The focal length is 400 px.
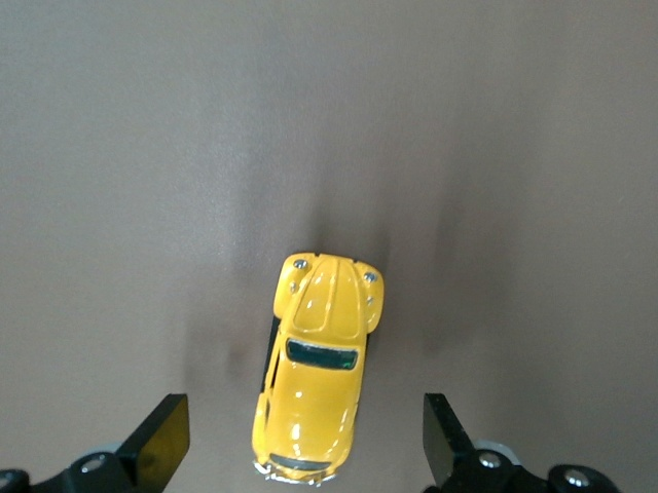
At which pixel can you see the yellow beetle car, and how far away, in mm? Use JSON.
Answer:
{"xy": [318, 380], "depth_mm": 164}

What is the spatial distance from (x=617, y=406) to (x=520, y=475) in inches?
5.51

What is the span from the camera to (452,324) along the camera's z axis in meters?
0.193

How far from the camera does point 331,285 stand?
17.1 cm

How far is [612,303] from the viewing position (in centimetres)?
19.5

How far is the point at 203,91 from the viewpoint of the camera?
176 mm

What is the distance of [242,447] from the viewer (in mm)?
194

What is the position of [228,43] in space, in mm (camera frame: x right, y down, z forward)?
(-46, -92, 175)

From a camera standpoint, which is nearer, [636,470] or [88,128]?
[88,128]

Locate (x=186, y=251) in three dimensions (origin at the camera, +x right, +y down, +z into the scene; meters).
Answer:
(-0.067, 0.000, 0.183)

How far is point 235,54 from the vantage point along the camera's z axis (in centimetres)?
17.5

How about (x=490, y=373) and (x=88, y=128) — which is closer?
(x=88, y=128)

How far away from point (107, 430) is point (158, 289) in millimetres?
74

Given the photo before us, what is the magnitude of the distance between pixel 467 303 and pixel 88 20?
8.37 inches

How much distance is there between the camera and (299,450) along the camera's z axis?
0.549 ft

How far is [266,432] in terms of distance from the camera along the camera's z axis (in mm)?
169

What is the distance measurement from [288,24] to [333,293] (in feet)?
0.395
